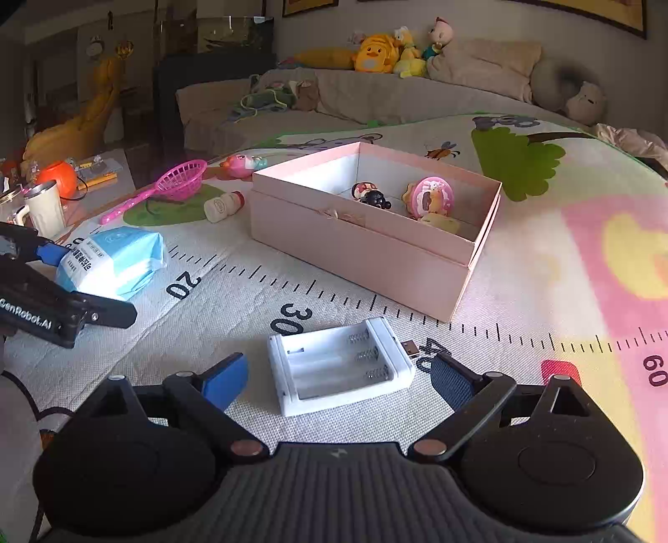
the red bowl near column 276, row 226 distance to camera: not visible
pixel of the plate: not in frame
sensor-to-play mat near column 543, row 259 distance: 274mm
